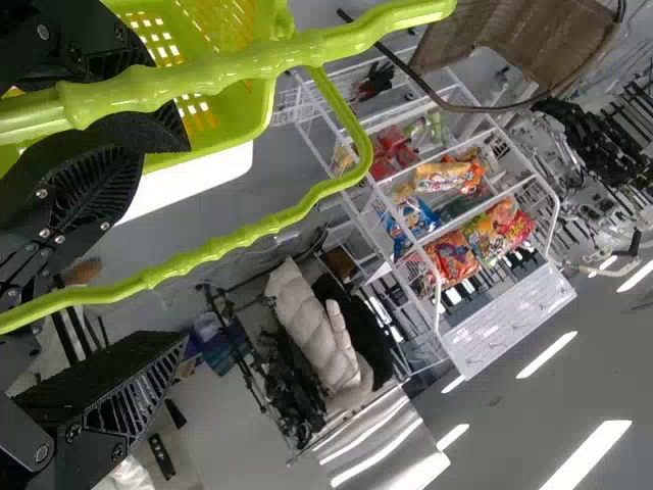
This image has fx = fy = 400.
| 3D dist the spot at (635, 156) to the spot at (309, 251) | 10 feet |
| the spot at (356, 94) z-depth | 6 feet |
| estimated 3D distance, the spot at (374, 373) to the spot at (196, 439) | 7 feet |
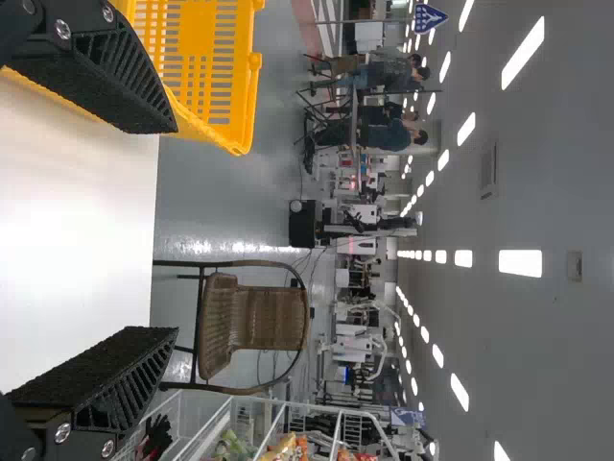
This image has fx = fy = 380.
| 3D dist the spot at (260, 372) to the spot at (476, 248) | 13 feet |
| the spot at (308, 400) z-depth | 21 feet |
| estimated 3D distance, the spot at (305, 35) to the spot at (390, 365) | 26 feet |
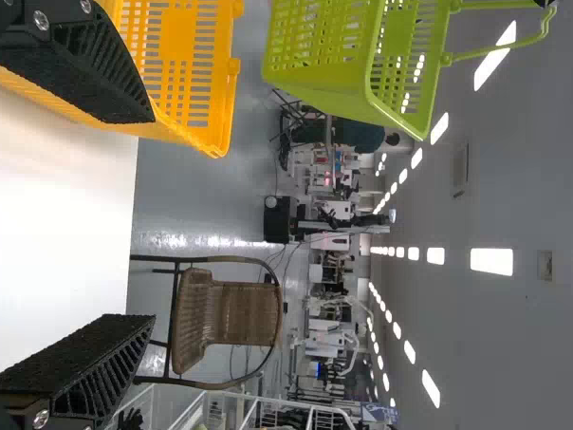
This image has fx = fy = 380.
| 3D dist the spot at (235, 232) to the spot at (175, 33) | 10 feet |
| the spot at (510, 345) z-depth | 12 feet |
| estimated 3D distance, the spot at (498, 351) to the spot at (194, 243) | 11 feet |
